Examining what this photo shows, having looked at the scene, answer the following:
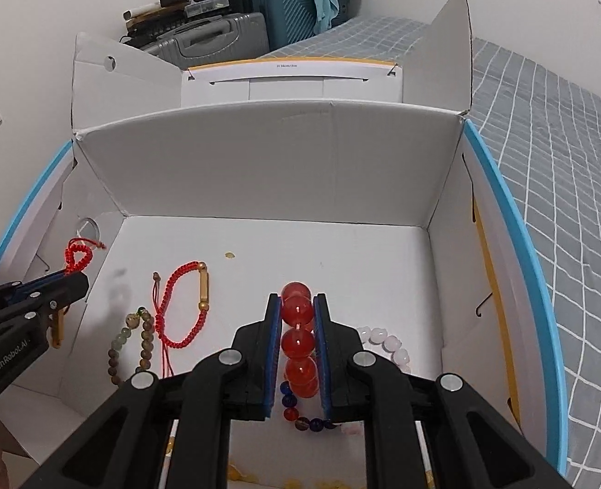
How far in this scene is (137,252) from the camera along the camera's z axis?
0.834 ft

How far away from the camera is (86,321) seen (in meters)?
0.212

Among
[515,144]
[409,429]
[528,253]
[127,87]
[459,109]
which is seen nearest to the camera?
[409,429]

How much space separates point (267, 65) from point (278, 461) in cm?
46.2

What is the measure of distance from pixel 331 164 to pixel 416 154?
0.064m

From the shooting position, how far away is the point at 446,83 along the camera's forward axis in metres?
0.185

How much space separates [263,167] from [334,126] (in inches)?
2.60

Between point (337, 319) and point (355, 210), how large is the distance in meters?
0.095

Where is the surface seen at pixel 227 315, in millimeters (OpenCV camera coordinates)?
(-57, 56, 212)

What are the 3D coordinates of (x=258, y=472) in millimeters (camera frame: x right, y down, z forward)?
(-27, 153, 143)

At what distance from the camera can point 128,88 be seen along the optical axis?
0.257 m

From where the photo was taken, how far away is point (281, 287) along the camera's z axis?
22.4 cm

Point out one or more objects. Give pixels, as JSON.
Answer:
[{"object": "multicoloured bead strand", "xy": [301, 423]}, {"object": "brown-green bead bracelet", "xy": [131, 339]}, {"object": "red bead bracelet", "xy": [298, 339]}, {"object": "pale pink bead bracelet", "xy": [384, 342]}]

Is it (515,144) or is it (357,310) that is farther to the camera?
(515,144)

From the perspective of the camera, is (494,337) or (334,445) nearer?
(494,337)

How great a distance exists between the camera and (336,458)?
146 mm

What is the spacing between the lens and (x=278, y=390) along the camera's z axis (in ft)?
0.578

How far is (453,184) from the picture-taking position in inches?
7.20
